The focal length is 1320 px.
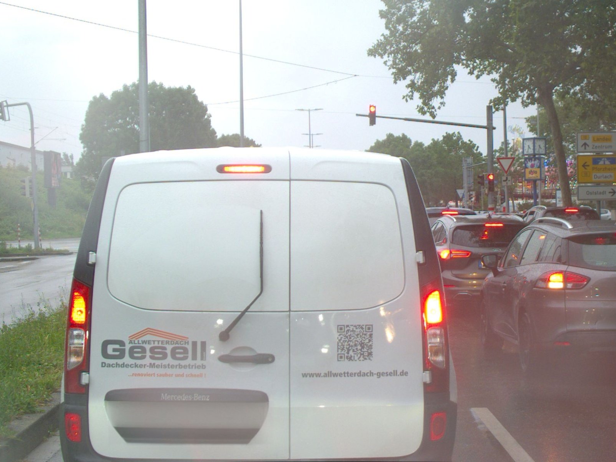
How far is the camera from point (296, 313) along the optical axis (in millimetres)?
5484

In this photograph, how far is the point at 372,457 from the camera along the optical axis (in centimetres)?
548

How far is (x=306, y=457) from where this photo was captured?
545 cm

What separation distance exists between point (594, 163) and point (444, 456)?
38973 mm

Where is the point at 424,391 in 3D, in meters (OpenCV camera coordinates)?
(0.49, 0.67, 5.52)

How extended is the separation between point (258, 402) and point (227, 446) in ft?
0.73

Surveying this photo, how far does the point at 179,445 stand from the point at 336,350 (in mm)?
756

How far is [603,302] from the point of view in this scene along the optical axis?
11320 millimetres

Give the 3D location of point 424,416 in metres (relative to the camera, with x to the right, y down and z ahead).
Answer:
(0.49, 0.77, 5.50)

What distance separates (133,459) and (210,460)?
1.06 ft

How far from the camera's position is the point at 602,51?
126 feet

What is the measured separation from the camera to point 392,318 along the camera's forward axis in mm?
5527

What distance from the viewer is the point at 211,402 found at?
5.47 m

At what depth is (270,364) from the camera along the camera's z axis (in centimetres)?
549

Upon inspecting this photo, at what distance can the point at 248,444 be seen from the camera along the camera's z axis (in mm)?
5427

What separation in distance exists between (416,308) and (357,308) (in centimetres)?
25

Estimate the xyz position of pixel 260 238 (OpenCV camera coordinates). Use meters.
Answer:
(-0.20, 0.03, 5.51)

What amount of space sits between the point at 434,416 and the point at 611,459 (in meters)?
6.19
